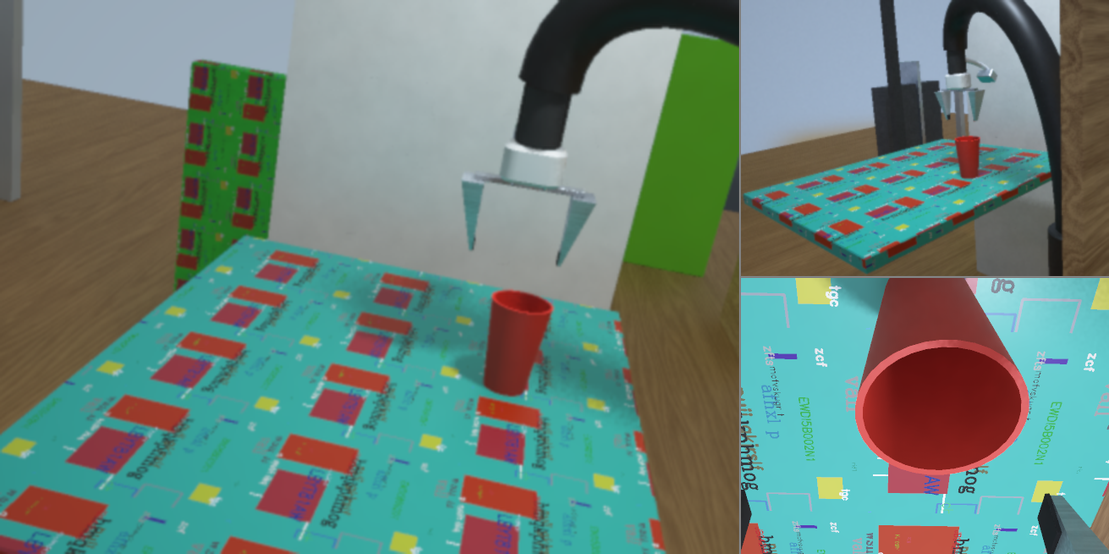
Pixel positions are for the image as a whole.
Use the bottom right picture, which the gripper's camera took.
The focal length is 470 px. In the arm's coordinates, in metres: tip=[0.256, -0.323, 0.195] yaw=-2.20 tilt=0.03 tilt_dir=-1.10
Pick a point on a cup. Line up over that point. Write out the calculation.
Cup: at (938, 386)
Going straight down, the gripper lands at: (892, 294)
Gap right in the picture ≈ 0.023 m
Gap up in the picture ≈ -0.029 m
Picture right, in the arm's axes = (cos(yaw), sin(yaw)) = (cos(-2.20), sin(-2.20)) = (-0.589, -0.808)
Picture up, in the arm's axes = (-sin(yaw), cos(yaw)) = (0.808, -0.589)
Move = gap right * picture right + gap up * picture up = 0.023 * (-0.589, -0.808) + (-0.029) * (0.808, -0.589) = (-0.037, -0.002) m
Target = tip + move = (0.256, -0.323) + (-0.037, -0.002) = (0.219, -0.325) m
Distance to move = sqrt((-0.037)^2 + (-0.002)^2) = 0.037 m
Lined up before moving (within 0.02 m)? 0.037 >= 0.02, so no
